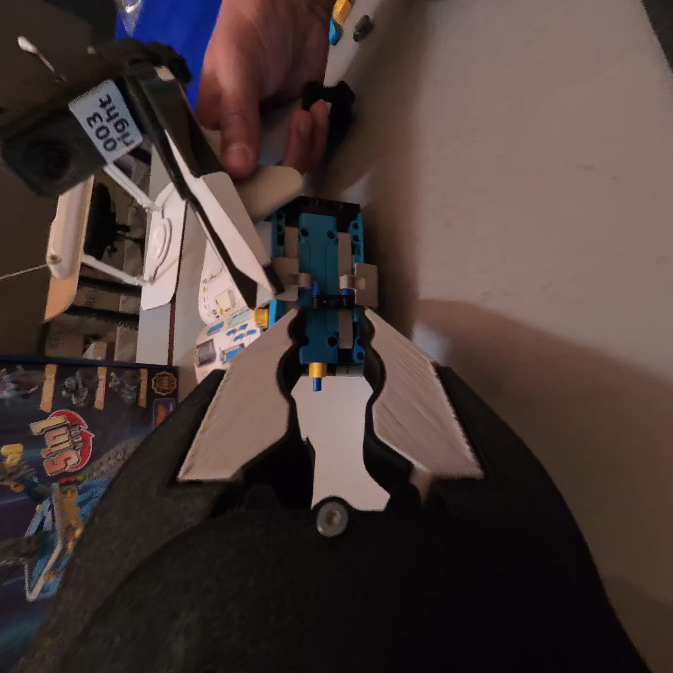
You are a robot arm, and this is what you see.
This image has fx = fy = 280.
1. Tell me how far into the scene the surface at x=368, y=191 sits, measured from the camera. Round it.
Its depth is about 0.21m.
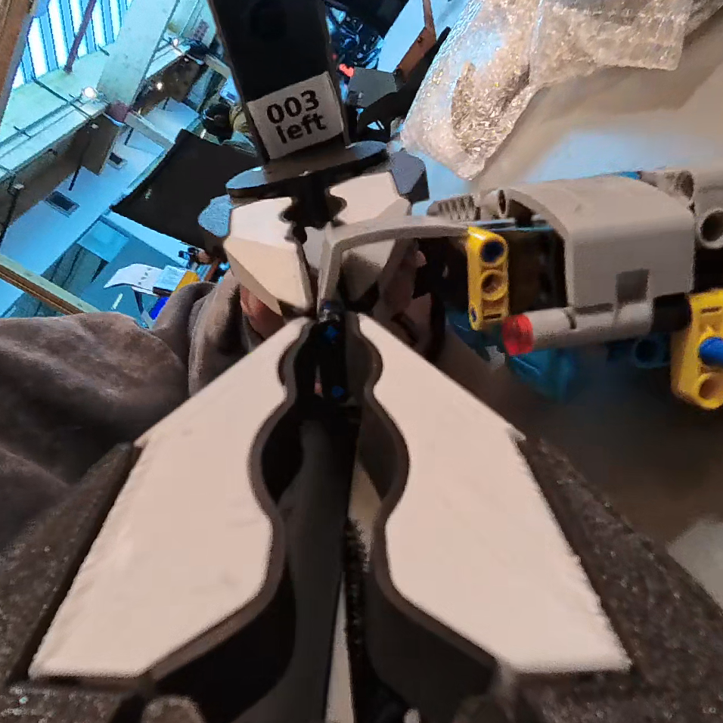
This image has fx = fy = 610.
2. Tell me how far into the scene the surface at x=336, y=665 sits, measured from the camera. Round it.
Its depth is about 0.23m.
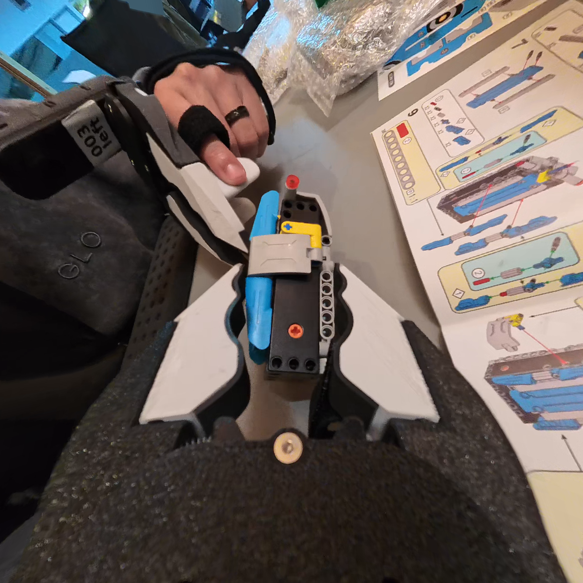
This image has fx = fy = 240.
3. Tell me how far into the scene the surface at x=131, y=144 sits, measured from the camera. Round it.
Its depth is about 0.18m.
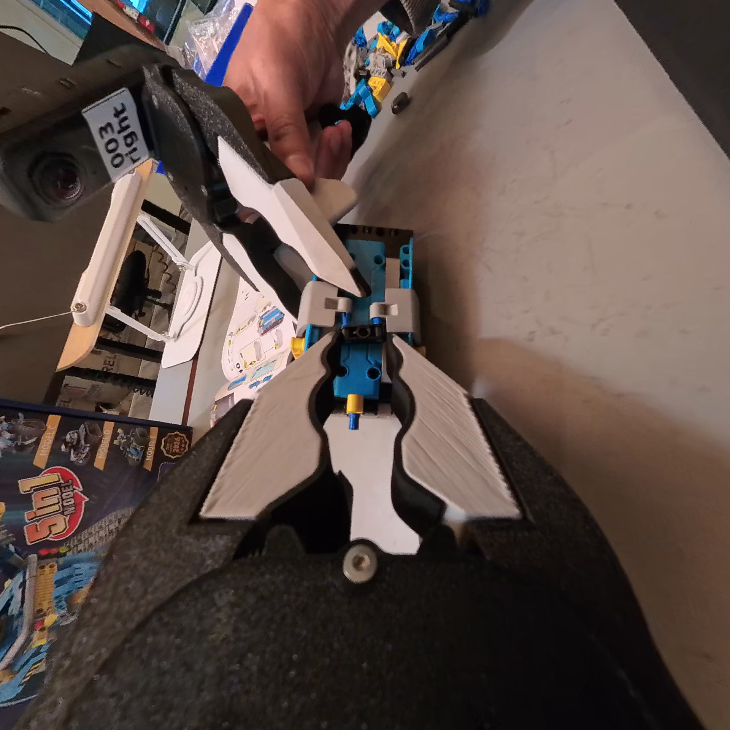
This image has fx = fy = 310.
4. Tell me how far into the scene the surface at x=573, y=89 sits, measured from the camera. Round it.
Its depth is about 0.17m.
